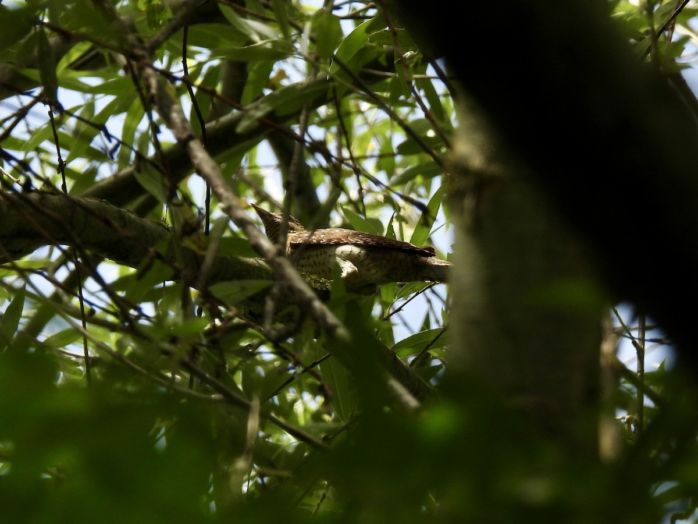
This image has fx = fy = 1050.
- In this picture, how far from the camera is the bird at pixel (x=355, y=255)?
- roughly 73.9 centimeters
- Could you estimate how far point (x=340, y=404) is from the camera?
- roughly 52.1 centimeters
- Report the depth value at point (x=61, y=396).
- roughly 34.8 centimeters
